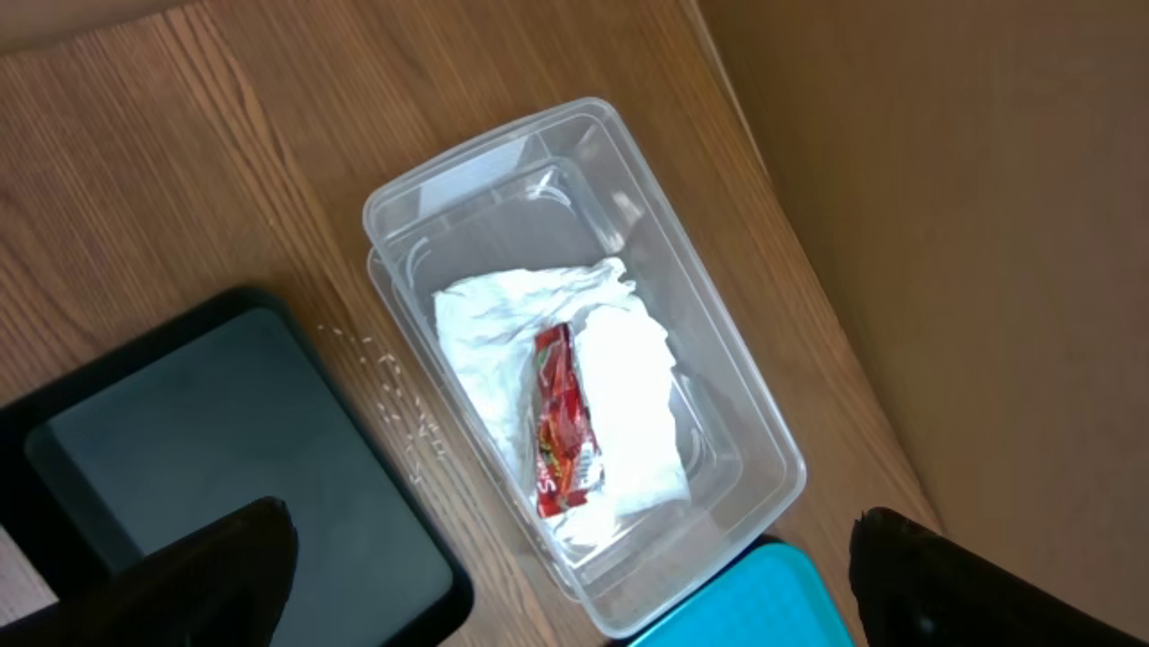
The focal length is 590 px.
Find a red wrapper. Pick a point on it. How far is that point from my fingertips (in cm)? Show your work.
Where the fingertips would meet: pixel (572, 532), depth ≈ 9.5 cm
Red wrapper: pixel (568, 457), depth ≈ 41.2 cm
Ahead = object depth - fingertip depth = 41.2 - 9.5 = 31.7 cm
Right of the fingertips ≈ -0.6 cm
Down from the fingertips ≈ 5.9 cm
Total distance = √(ahead² + right² + down²) = √(31.7² + (-0.6)² + 5.9²) = 32.2 cm
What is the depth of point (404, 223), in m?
0.416
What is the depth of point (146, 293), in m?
0.384
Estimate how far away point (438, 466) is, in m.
0.435
